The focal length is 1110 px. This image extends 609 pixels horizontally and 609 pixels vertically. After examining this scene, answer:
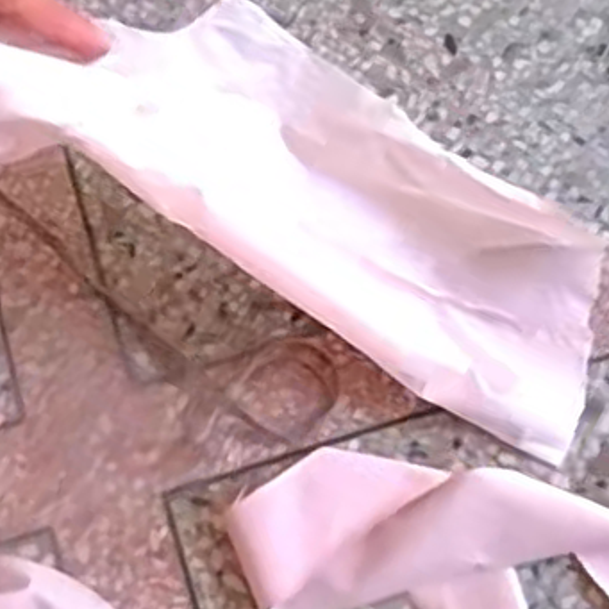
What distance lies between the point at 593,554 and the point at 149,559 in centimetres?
25.1

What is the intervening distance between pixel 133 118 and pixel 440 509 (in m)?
0.276

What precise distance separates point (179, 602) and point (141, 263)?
208 millimetres

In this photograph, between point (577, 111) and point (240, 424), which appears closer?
point (240, 424)

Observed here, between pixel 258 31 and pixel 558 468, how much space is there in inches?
12.33

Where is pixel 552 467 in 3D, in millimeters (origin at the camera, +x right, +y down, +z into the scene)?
(145, 95, 655)

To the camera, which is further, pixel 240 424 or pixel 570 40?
pixel 570 40

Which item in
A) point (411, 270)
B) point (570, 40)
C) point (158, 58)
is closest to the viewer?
point (158, 58)

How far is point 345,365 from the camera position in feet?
2.217

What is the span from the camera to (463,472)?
64.1 cm

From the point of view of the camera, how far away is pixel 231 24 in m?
0.656

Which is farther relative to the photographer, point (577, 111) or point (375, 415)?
point (577, 111)

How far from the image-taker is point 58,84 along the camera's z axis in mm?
553

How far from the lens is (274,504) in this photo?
0.633m

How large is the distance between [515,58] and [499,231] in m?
0.138

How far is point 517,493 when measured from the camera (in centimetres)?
63.4

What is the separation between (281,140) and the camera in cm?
67.8

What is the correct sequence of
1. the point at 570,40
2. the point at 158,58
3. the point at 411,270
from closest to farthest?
the point at 158,58, the point at 411,270, the point at 570,40

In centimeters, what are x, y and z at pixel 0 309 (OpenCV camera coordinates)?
(-18.7, 0.3, 68.3)

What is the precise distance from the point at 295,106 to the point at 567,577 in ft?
1.046

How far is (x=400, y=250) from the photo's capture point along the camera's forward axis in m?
0.690

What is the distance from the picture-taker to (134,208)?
28.02 inches

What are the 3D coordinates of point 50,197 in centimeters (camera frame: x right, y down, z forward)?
(-16.3, -6.9, 71.2)
